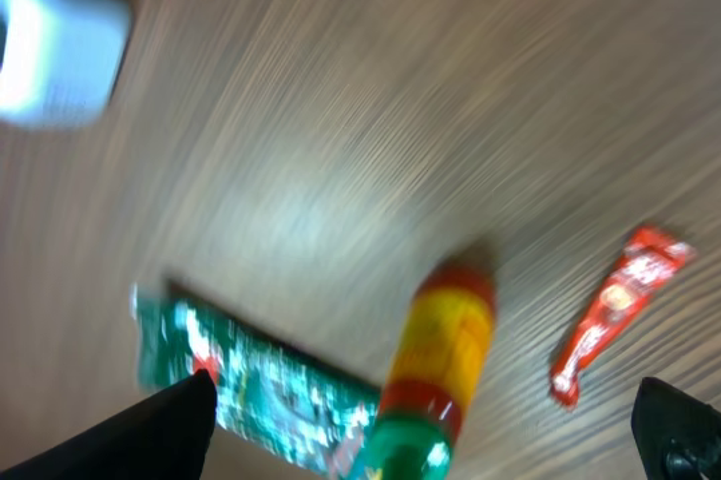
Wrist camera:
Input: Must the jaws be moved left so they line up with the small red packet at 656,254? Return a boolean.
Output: False
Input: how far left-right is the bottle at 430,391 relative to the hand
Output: 0.3 centimeters to the right.
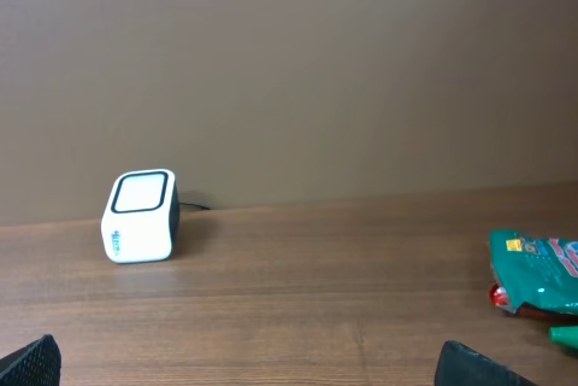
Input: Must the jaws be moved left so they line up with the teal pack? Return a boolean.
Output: False
